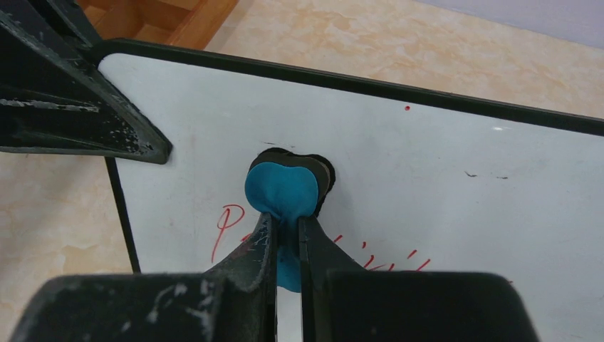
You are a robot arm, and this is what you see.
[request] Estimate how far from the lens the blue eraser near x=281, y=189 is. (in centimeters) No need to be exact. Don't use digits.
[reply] Thirteen centimetres
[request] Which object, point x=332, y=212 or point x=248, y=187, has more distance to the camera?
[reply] Point x=332, y=212
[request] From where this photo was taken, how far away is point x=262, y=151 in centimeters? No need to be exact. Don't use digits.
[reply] Fourteen centimetres
